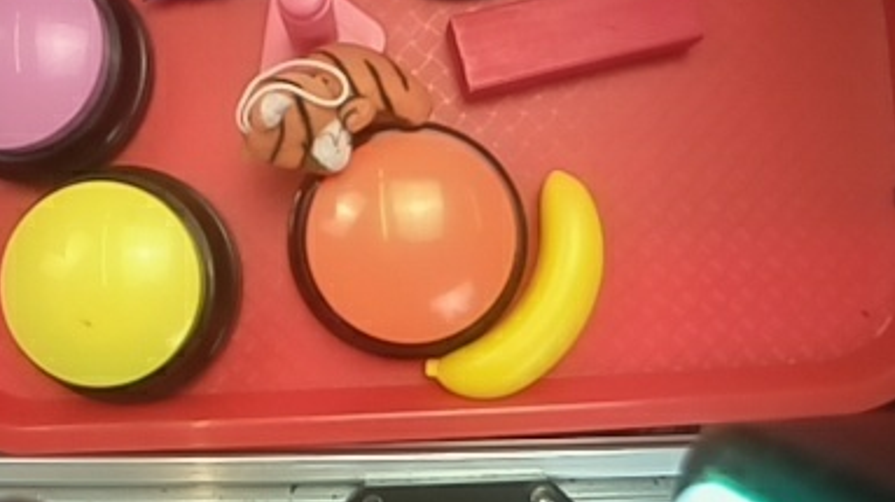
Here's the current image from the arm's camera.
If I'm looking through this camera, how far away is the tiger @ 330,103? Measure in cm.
23.7 centimeters.
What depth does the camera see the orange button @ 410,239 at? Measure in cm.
25.5 centimeters.
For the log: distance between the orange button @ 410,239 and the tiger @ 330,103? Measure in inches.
2.0 inches.
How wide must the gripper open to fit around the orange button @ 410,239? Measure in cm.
7.9 centimeters.
